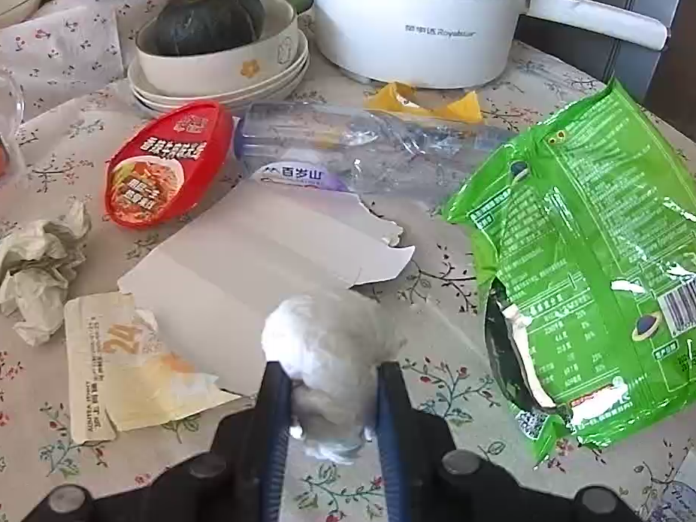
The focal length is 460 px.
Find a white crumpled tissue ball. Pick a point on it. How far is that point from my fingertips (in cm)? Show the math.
Where the fingertips would meet: pixel (330, 382), depth: about 13.1 cm
White crumpled tissue ball: pixel (329, 347), depth: about 10.9 cm
Ahead = object depth - fingertip depth = 10.9 - 13.1 = -2.2 cm
Right of the fingertips: about 0.0 cm
Down from the fingertips: about -1.4 cm
Straight-line distance = sqrt(ahead^2 + right^2 + down^2) = sqrt((-2.2)^2 + 0.0^2 + (-1.4)^2) = 2.6 cm
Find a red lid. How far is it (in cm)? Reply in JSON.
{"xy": [167, 164], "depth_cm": 31.9}
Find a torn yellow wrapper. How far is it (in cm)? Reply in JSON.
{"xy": [125, 368], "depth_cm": 23.7}
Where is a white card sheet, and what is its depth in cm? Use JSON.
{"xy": [270, 256], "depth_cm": 29.3}
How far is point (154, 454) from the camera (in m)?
0.216
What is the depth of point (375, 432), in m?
0.113
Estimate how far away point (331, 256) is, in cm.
29.9
